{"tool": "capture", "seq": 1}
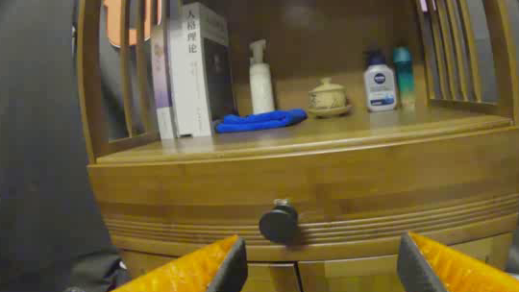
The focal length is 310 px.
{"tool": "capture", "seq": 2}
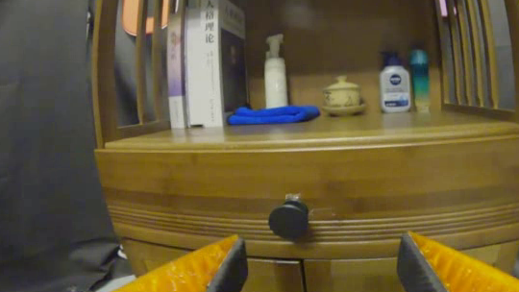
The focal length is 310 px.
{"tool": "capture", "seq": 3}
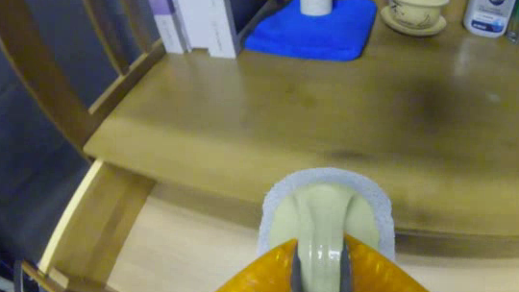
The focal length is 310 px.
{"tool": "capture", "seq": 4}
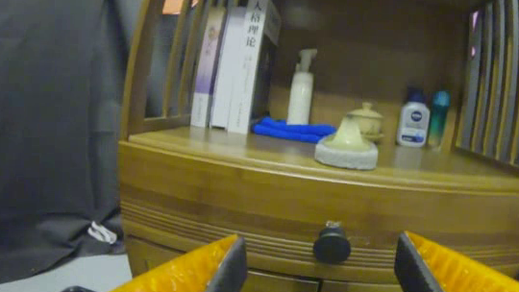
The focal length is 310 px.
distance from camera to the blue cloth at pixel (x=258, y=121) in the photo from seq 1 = 55.9cm.
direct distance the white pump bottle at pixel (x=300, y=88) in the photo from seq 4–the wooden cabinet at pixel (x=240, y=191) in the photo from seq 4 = 38.4cm.
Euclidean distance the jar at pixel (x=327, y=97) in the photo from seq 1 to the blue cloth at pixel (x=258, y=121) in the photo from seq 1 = 16.8cm.
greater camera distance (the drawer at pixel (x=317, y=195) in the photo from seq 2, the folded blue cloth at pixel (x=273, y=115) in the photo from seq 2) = The folded blue cloth.
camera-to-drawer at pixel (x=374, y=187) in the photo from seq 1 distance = 29.1cm.
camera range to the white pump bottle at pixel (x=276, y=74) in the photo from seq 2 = 64.1cm.
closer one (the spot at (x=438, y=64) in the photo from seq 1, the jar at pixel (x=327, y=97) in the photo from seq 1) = The spot at (x=438, y=64) in the photo from seq 1.
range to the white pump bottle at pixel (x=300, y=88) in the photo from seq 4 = 63.4cm.
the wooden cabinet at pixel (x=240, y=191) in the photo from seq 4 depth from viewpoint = 31.9cm.
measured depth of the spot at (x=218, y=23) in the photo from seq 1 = 63.4cm.
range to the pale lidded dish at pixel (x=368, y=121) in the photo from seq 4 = 61.2cm.
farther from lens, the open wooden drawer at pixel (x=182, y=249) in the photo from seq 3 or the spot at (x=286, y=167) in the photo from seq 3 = The open wooden drawer at pixel (x=182, y=249) in the photo from seq 3.
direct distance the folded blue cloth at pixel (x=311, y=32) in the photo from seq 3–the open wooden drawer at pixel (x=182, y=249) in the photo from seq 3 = 32.3cm.
